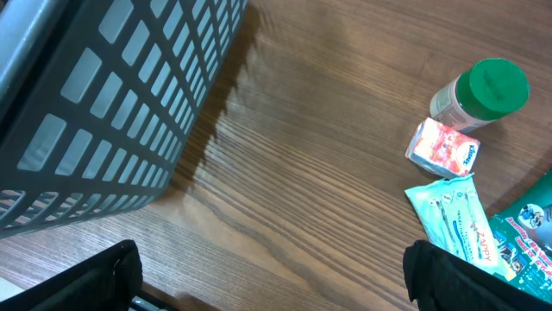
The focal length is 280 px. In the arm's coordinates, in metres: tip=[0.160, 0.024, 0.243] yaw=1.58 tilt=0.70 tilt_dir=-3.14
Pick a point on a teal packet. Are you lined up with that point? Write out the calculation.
Teal packet: pixel (445, 199)
Going straight down, the gripper lands at: (273, 233)
Gap right in the image ≈ 0.203 m
Gap up in the image ≈ 0.041 m
Image right, in the arm's axes = (cos(yaw), sin(yaw)) = (cos(1.58), sin(1.58)) = (-0.009, 1.000)
Image up, in the arm's axes = (-sin(yaw), cos(yaw)) = (-1.000, -0.009)
Move = gap right × image right + gap up × image up = 0.203 × (-0.009, 1.000) + 0.041 × (-1.000, -0.009) = (-0.043, 0.203) m
New position = tip + move = (0.160, 0.024) + (-0.043, 0.203) = (0.117, 0.227) m
Length of the move = √((-0.043)² + 0.203²) = 0.208 m
Lined up (within 0.02 m)? 0.208 ≥ 0.02, so no
